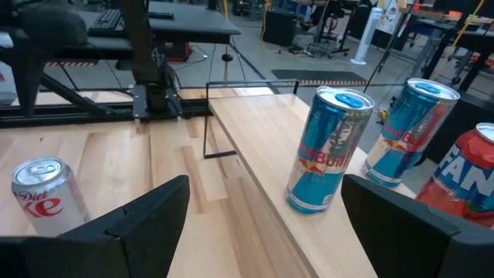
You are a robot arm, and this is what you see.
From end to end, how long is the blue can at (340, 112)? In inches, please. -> Around 5.5 inches.
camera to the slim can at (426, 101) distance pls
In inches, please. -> Around 10.5 inches.
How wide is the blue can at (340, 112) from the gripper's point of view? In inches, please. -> Around 1.9 inches.
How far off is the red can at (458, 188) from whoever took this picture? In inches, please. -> Around 9.4 inches.
